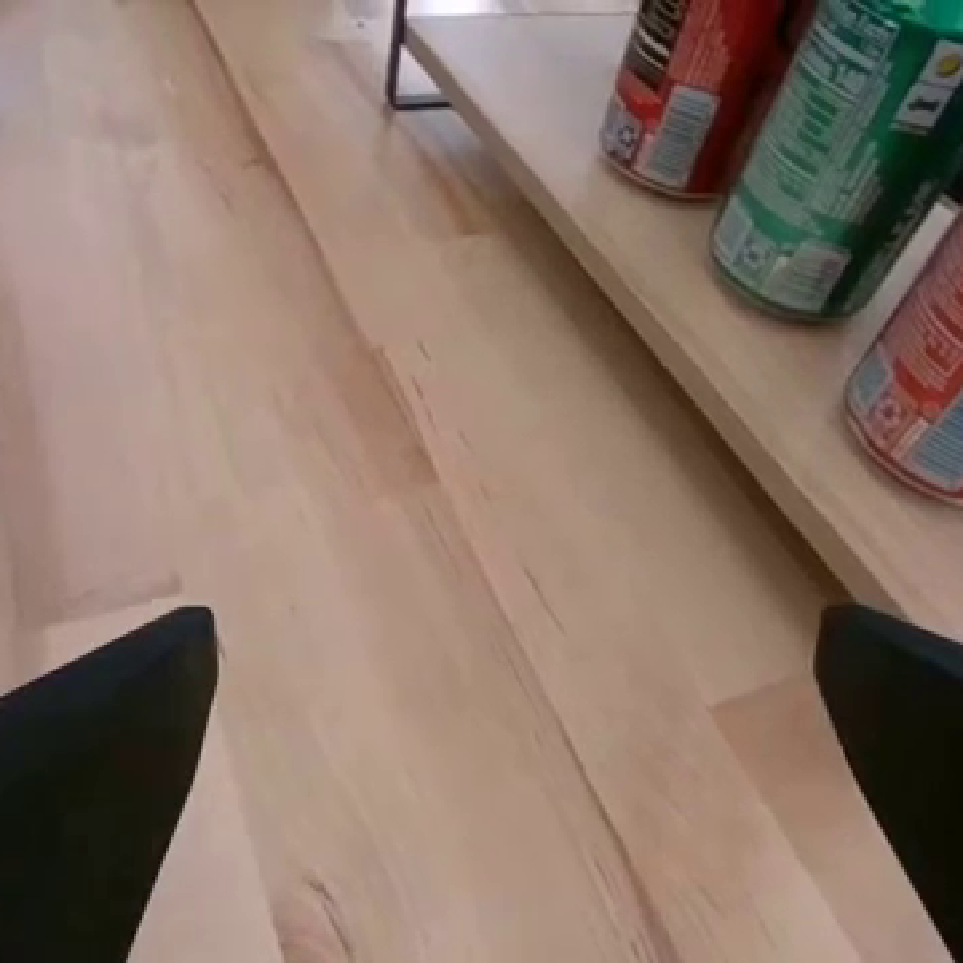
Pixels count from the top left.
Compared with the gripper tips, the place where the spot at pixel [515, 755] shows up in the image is lower.
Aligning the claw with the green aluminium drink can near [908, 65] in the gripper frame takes 12.1 centimetres right and 8.3 centimetres up.
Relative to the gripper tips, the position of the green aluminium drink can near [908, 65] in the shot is higher.
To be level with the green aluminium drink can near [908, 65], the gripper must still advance 17.7 centimetres.
